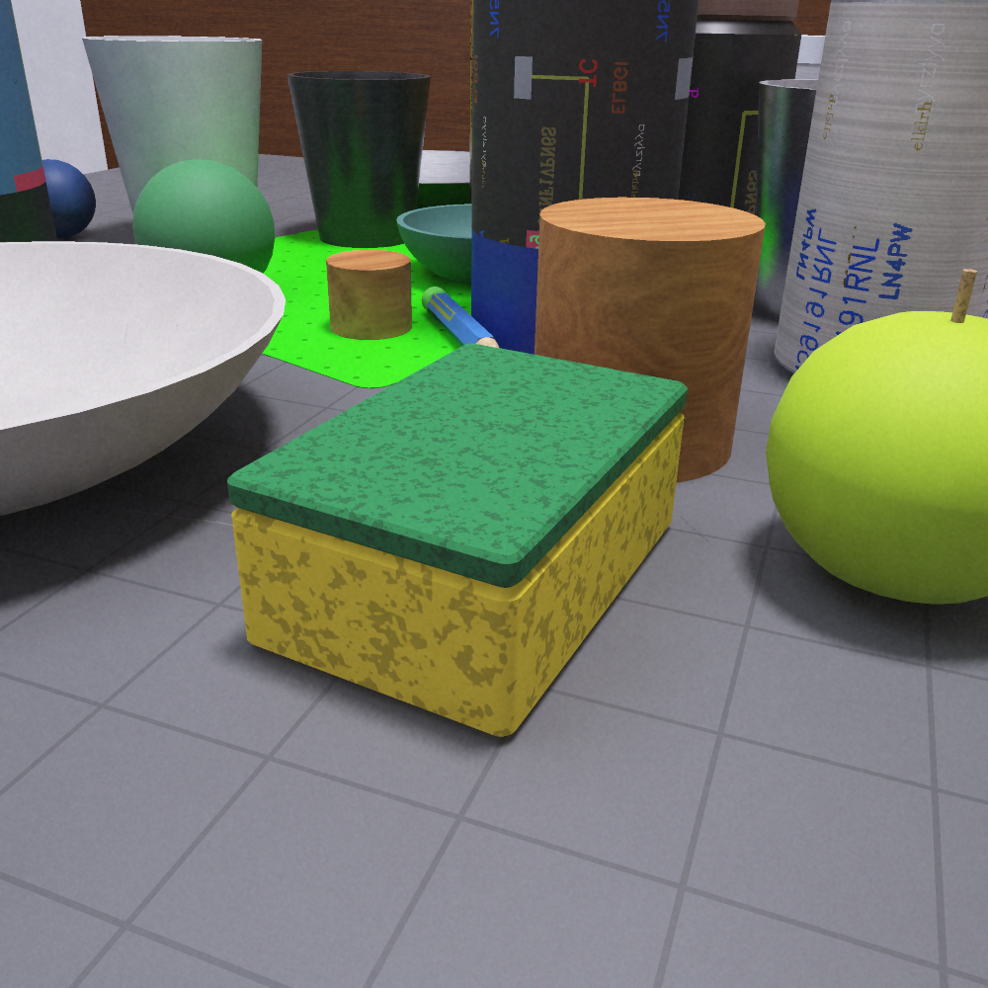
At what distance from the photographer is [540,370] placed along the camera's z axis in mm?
220

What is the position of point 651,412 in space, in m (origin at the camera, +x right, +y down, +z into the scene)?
(0.033, -0.017, 0.198)

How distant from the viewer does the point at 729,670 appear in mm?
181

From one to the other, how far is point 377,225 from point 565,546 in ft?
1.199

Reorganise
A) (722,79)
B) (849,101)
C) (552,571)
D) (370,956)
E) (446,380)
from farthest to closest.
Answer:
(722,79), (849,101), (446,380), (552,571), (370,956)

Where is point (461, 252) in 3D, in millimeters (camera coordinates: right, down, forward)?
(-14, -104, 403)

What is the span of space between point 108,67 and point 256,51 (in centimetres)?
7.0

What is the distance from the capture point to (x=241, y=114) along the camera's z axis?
45.9 centimetres

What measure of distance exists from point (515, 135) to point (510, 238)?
3.4 centimetres

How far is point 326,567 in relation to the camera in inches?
6.43

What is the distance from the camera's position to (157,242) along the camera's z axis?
1.204 feet

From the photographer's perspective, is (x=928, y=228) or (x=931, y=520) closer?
(x=931, y=520)

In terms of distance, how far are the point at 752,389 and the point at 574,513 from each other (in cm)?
17.6

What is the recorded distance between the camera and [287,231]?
0.528 meters

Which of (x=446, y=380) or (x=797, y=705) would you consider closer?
(x=797, y=705)

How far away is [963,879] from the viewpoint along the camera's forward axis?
13.8cm

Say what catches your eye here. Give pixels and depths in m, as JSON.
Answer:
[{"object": "cup", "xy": [178, 102], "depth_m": 0.438}, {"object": "sponge", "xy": [458, 528], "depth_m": 0.152}]

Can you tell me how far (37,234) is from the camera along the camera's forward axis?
1.367ft
